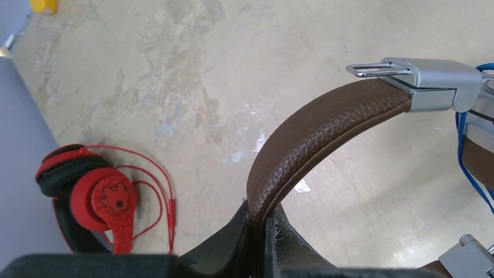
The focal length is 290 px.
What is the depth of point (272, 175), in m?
0.107
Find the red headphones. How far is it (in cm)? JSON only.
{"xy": [77, 177], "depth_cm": 40.3}
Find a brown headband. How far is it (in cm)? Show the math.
Pixel: (363, 103)
Edges: (249, 205), (383, 81)
Apparent size = sqrt((383 - 249)^2 + (205 - 81)^2) = 183 px
True size ≈ 7.0 cm
Depth = focal length * true size / apparent size = 290 * 7.0 / 183 = 11.1 cm
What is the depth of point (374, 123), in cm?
10.4
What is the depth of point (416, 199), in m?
0.287
